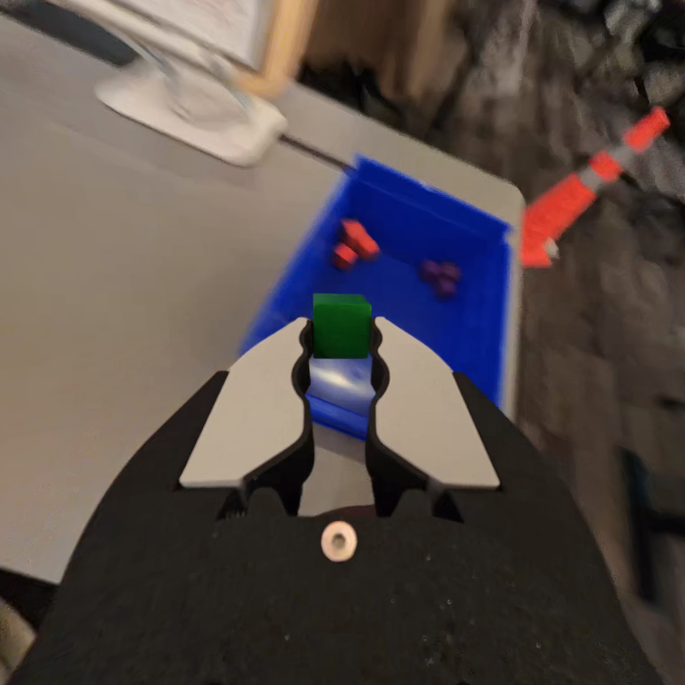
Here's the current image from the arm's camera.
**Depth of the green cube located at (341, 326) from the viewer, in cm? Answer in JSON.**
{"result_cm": 12.8}

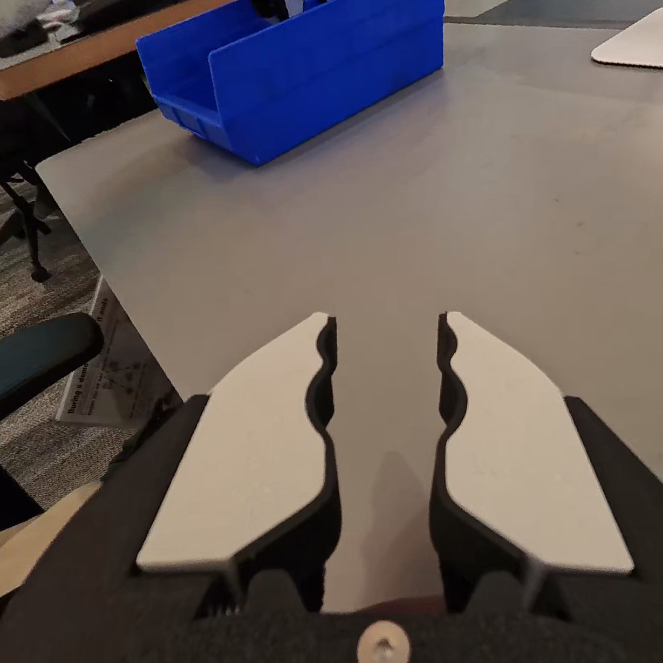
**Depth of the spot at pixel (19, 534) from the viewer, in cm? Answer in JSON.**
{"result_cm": 32.0}

